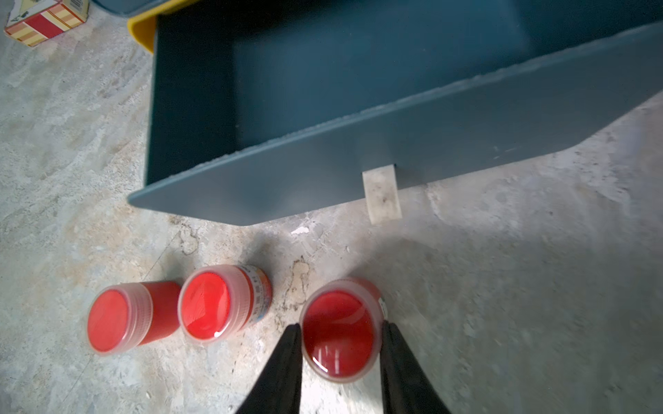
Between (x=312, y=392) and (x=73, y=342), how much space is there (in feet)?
0.605

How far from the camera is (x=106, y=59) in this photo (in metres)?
0.229

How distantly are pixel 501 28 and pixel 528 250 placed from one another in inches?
4.38

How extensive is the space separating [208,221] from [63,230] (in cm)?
14.7

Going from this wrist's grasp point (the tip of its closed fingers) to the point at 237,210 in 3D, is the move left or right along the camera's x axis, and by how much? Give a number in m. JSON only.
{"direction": "left", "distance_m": 0.050}

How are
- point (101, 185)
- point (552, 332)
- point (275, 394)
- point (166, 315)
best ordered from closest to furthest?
point (275, 394)
point (552, 332)
point (166, 315)
point (101, 185)

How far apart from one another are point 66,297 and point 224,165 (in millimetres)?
216

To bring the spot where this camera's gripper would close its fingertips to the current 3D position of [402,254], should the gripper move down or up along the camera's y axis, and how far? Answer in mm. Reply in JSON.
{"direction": "up", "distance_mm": 26}

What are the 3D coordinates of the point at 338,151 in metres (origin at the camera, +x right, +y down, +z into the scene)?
(0.001, -0.017, 0.078)

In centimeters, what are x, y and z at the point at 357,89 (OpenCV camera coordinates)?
(1.3, -6.5, 14.2)

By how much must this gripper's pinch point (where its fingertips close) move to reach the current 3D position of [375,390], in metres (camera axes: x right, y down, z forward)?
(0.018, 0.033, 0.017)

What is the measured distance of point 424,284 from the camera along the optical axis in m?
0.116

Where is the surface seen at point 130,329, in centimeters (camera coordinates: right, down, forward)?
(-10.5, 6.0, 11.8)

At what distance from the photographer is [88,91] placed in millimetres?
226

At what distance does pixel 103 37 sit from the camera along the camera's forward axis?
0.238 metres

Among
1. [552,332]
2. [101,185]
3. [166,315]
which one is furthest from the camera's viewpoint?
[101,185]

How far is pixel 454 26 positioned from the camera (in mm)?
133

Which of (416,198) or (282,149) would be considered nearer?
(282,149)

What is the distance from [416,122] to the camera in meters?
0.069

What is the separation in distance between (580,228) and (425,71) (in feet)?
0.343

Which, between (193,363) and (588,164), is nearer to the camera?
(588,164)

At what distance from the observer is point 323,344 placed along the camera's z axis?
84mm

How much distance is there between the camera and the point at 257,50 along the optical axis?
166 mm

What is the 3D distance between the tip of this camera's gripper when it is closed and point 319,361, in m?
0.013

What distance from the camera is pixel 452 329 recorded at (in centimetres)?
10.9

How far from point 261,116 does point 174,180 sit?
90 mm

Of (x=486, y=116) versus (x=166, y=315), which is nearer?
(x=486, y=116)
